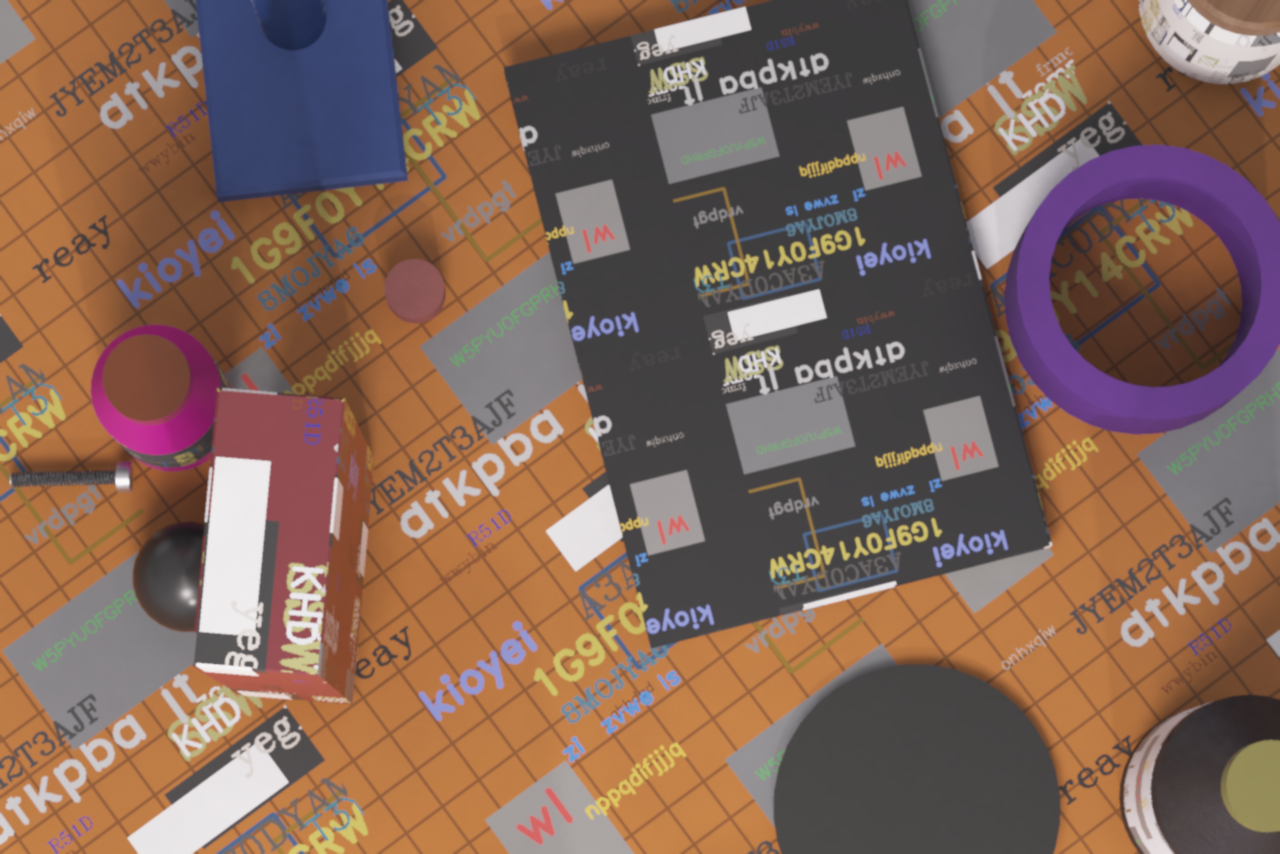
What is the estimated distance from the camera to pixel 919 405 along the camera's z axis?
1602 mm

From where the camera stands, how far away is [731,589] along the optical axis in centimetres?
159.4

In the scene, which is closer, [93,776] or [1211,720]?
[1211,720]

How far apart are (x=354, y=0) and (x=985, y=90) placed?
0.23 metres

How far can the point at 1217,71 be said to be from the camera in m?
1.60

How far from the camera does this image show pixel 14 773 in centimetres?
159.6

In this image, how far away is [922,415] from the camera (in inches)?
63.06

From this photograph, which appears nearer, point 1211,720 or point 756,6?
point 1211,720

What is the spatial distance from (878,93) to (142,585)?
323mm

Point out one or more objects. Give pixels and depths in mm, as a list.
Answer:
- bottle [158, 396]: 1513 mm

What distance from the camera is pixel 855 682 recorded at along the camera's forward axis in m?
1.60

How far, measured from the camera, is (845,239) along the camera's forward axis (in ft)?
5.28

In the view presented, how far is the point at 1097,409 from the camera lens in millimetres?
1573

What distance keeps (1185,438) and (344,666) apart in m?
0.32

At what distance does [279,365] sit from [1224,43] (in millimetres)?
362

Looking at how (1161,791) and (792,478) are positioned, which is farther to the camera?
(792,478)

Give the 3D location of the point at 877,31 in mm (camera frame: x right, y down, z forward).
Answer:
(87, -145, 1617)

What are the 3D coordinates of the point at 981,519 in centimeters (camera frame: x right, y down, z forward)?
(12.4, 3.4, 159.8)
